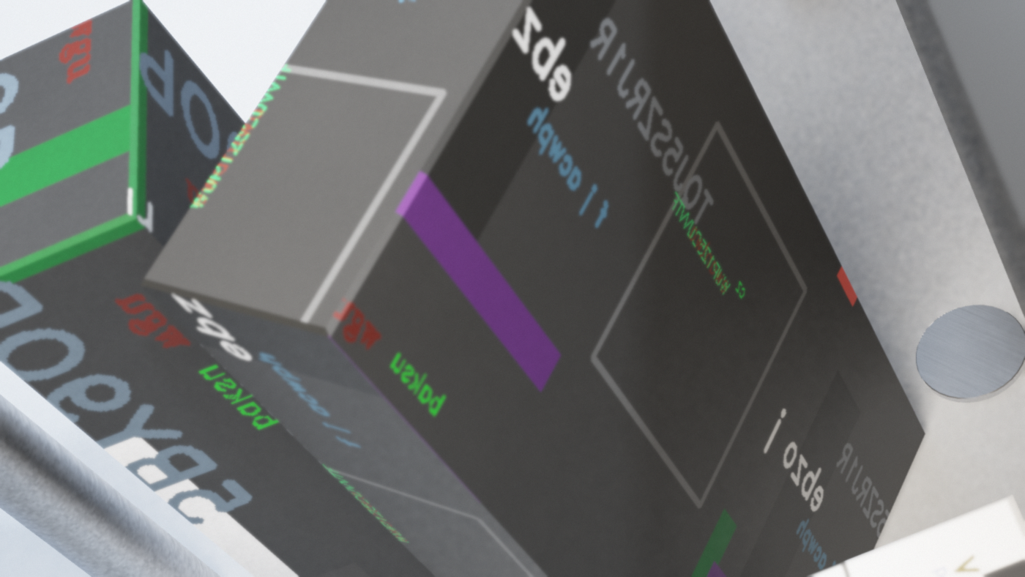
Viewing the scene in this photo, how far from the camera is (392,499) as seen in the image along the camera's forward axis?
29.0 cm

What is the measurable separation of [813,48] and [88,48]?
0.24 m

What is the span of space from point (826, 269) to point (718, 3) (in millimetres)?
171

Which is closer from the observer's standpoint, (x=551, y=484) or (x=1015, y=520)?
(x=1015, y=520)

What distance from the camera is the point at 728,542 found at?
1.082ft

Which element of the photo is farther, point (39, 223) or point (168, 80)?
point (168, 80)

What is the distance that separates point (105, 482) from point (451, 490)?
0.16m

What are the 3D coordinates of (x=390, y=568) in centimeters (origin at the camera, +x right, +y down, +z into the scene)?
(-2.2, 5.2, 33.5)

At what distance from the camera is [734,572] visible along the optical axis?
1.095 feet

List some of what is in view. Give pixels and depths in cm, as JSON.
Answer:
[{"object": "coin", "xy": [971, 354], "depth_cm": 39.7}]

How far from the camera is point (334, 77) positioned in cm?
26.1

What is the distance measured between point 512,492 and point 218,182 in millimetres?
63

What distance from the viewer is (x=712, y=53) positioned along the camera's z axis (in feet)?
0.96

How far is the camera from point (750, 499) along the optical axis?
1.094 ft

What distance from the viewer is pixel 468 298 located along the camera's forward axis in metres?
0.25

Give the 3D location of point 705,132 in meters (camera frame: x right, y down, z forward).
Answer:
(0.032, -0.025, 0.297)

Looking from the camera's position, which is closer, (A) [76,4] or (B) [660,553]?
(B) [660,553]

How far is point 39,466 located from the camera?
38.3 centimetres
